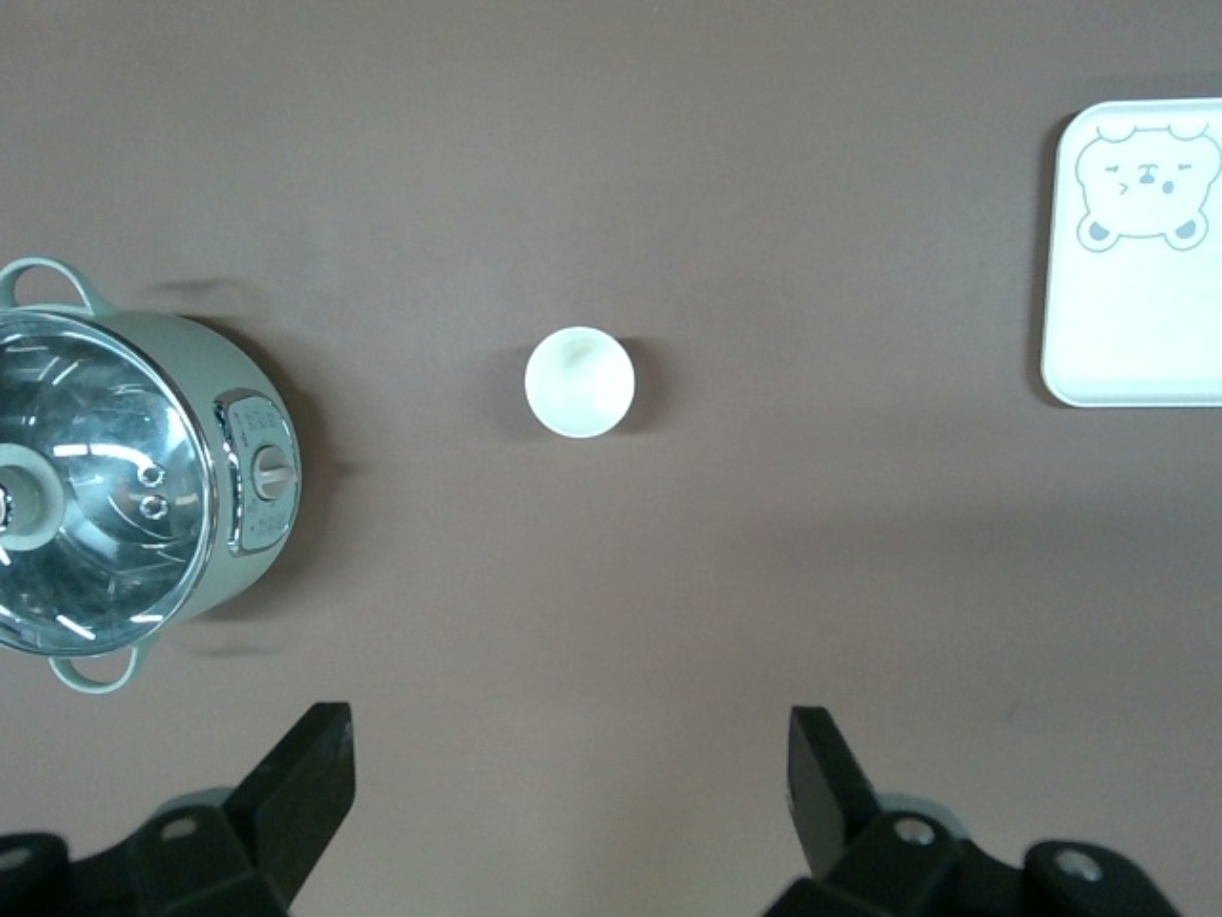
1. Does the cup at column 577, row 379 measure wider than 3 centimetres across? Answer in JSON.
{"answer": true}
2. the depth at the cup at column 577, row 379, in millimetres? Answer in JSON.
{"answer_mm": 531}
